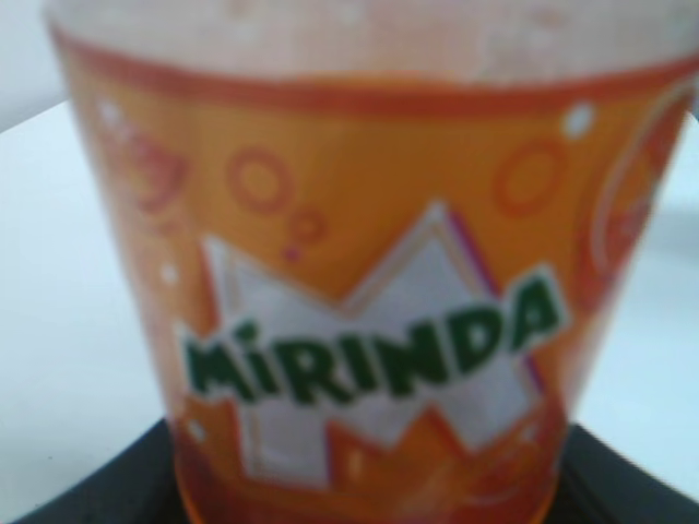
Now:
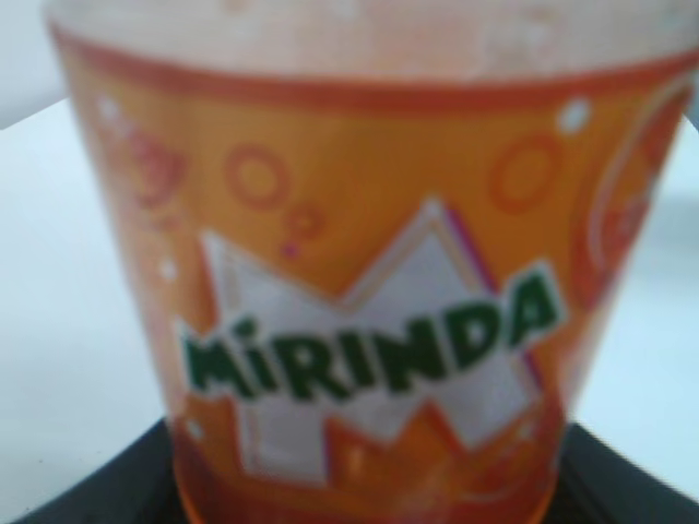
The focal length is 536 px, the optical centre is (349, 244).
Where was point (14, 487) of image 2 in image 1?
[22, 483]
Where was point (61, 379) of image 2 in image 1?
[70, 376]
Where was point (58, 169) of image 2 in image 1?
[67, 167]
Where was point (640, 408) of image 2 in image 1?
[649, 413]
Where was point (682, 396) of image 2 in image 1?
[691, 402]
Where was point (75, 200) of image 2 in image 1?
[85, 197]
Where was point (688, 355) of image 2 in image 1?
[698, 360]
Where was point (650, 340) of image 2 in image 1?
[659, 344]
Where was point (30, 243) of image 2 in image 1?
[39, 240]
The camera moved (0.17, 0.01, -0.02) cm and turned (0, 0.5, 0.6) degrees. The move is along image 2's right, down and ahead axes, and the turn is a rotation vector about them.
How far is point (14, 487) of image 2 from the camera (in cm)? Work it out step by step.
Match in image 1: (22, 483)
Lens distortion: small
Without the rotation = (22, 483) rotated by (0, -0.5, -0.6) degrees = (18, 488)
Shift in x = 18 - 14 = 4 px, too small to triangulate
Depth by eye ≈ 19.9 cm
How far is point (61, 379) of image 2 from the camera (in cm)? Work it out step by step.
Match in image 1: (70, 376)
Lens distortion: small
Without the rotation = (70, 376) rotated by (0, -0.5, -0.6) degrees = (65, 380)
Shift in x = 65 - 61 = 4 px, too small to triangulate
Depth by eye ≈ 23.9 cm
